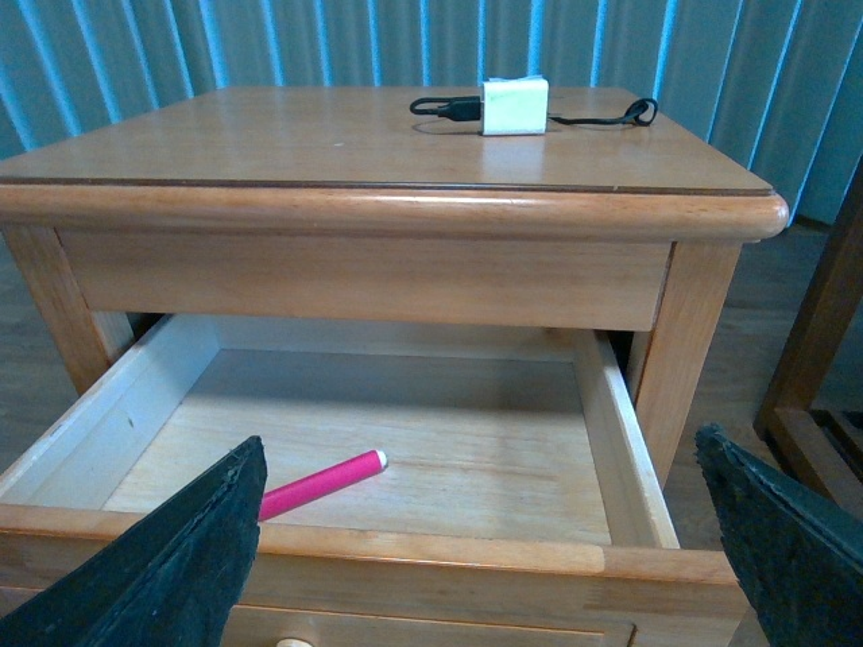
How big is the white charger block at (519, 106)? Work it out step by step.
Physical span ≈ 4.7 cm
Endpoints: (483, 106), (546, 106)
Span in the image = 546 - 483 = 63 px
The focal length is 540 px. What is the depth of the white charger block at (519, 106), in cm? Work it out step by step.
Depth = focal length × physical span / span in the image = 540 × 4.7 / 63 = 40.3 cm
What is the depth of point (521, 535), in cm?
34.8
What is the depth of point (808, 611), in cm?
7.6
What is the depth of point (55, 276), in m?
0.352
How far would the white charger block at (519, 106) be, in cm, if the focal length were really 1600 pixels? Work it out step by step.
Depth = focal length × physical span / span in the image = 1600 × 4.7 / 63 = 119.4 cm
